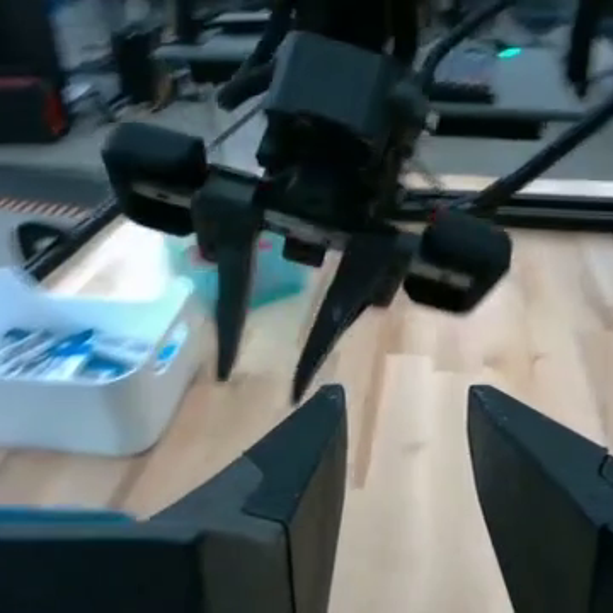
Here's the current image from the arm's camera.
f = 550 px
gripper has to go left to reach the white handled bin @ (84, 416)? -> Yes
Find the gripper-frame vertical offset from the pointing axis to the white handled bin @ (84, 416). Answer in centimetres. -> 14.5 down
Tool tip moves 40 centimeters along its heading. Still short of the white handled bin @ (84, 416) afterwards? -> No
